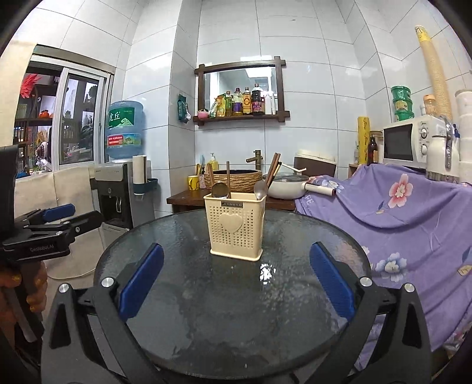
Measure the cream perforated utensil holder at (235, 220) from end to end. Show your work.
Physical span ≈ 17.2 cm
Edges: (231, 257), (235, 192)
Span in the image = √((235 - 231)² + (257 - 192)²) = 65 px
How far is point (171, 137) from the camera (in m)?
1.175
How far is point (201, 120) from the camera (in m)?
1.400
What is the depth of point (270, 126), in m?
1.369
